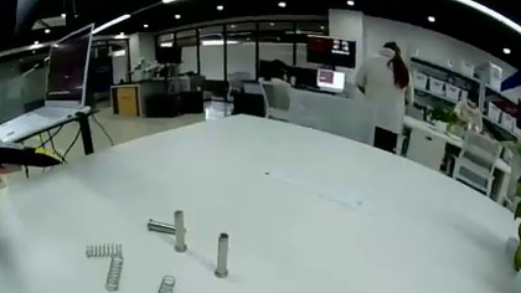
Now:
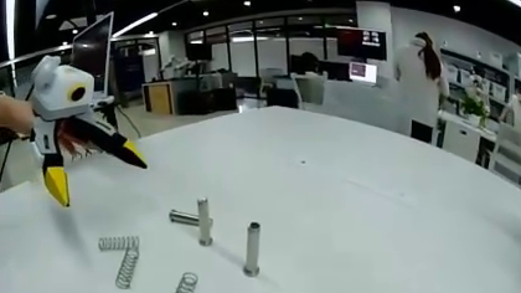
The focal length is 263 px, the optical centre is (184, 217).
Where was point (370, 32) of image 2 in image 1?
[340, 41]
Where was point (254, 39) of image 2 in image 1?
[224, 42]
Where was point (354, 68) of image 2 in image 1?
[322, 75]
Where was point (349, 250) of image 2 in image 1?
[307, 254]
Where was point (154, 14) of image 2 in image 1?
[127, 15]
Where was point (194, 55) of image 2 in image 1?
[163, 58]
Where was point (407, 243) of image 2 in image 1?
[361, 248]
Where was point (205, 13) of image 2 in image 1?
[177, 16]
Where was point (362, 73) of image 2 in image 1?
[330, 80]
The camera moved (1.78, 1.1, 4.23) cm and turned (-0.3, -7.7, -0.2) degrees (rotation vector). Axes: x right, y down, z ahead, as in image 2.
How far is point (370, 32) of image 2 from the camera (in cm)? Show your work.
Same point in image 1: (340, 41)
Lens distortion: too large to triangulate
Estimated depth: about 184.5 cm
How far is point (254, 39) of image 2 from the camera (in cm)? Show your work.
Same point in image 1: (224, 42)
Lens distortion: too large to triangulate
Estimated depth: about 474.9 cm
